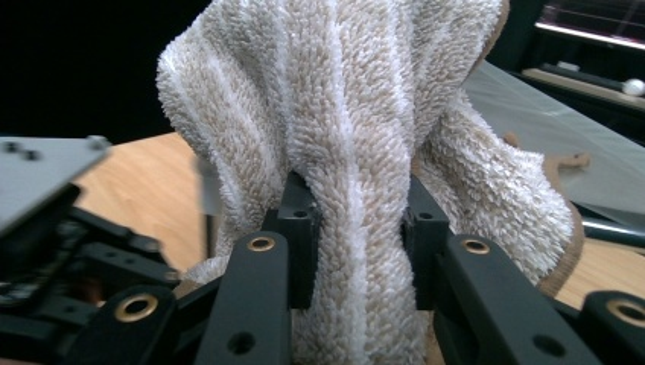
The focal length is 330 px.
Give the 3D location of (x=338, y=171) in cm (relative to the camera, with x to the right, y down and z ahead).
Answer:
(0.4, -0.3, 8.6)

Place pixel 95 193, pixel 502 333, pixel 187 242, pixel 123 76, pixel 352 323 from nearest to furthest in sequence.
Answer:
pixel 502 333, pixel 352 323, pixel 187 242, pixel 95 193, pixel 123 76

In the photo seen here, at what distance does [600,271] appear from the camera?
0.42m

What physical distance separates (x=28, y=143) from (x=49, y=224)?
0.04 meters

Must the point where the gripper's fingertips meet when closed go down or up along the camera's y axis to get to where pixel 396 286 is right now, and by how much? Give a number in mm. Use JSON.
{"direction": "down", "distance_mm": 18}

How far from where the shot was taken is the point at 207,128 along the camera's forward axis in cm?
10.3

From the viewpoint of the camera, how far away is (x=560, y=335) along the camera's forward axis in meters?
0.05

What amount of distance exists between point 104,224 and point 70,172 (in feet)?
0.18

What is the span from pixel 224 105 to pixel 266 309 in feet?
0.23

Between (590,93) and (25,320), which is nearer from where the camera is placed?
(25,320)

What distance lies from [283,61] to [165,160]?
434 mm

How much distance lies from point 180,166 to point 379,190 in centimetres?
43.3

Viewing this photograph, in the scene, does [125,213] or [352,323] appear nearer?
[352,323]

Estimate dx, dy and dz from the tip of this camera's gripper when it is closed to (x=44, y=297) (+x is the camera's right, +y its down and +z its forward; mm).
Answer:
(-135, 46, 37)

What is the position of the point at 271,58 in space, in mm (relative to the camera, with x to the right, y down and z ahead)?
(-14, -35, 92)

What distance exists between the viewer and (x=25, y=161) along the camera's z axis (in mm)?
132

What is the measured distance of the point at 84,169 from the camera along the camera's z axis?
5.63 inches

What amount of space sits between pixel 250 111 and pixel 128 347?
7.0cm

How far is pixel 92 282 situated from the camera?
0.18 meters

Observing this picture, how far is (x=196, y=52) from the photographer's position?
0.10m

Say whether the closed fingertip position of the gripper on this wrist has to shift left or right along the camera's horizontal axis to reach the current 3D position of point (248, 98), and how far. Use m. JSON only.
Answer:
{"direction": "left", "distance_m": 0.031}

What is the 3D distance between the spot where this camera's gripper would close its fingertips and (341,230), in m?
0.03

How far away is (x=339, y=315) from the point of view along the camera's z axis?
0.08 m

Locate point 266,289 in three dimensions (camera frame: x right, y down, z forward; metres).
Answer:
(-0.010, 0.019, 0.059)

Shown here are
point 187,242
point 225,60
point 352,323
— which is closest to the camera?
point 352,323

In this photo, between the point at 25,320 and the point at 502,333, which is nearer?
the point at 502,333

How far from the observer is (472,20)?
0.09m
